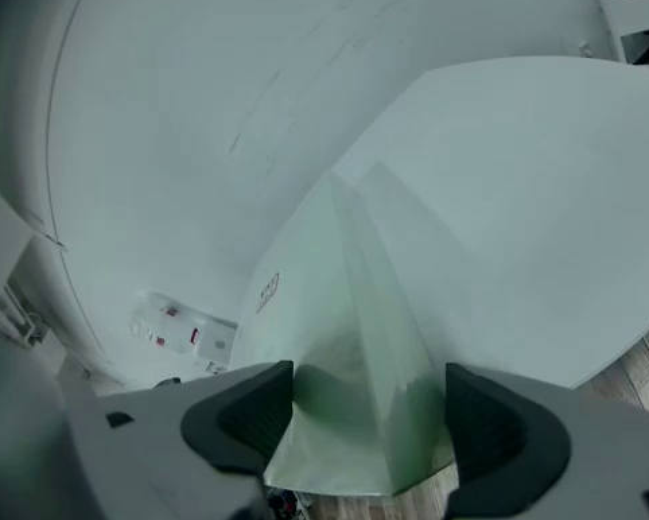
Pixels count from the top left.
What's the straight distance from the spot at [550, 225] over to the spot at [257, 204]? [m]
About 0.84 m

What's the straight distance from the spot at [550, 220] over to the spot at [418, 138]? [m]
About 0.26 m

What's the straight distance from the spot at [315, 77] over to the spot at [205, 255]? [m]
About 0.88 m

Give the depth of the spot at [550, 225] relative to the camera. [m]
About 0.08 m

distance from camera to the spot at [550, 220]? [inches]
About 3 in

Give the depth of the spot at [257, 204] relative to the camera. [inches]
About 31 in

